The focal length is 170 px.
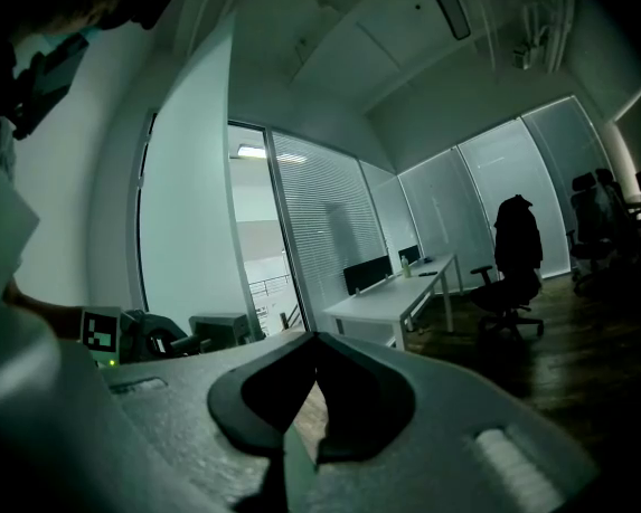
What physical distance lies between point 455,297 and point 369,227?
1936 mm

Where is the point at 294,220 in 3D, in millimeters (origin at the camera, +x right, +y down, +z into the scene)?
(-190, -264, 1210)

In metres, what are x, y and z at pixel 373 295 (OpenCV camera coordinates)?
(0.405, 0.305, 1.254)

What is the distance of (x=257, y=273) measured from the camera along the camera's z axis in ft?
10.42

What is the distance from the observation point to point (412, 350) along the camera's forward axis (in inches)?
59.25

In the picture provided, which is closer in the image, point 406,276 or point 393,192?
point 406,276

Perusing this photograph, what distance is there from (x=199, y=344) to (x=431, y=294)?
3.27 meters

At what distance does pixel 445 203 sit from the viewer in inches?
86.67

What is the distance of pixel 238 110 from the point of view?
1.03 meters

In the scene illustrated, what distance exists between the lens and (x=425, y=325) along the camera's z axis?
1865 millimetres

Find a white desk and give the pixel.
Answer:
[394, 296]

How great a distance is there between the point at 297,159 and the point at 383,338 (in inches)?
74.27

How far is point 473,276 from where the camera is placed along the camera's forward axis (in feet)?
6.78

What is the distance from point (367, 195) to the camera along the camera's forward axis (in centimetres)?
190.5

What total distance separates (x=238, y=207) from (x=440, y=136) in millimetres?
3594

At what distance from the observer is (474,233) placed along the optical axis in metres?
1.96

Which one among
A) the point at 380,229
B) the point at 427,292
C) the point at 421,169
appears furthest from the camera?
the point at 421,169

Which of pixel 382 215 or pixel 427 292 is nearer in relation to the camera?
pixel 427 292
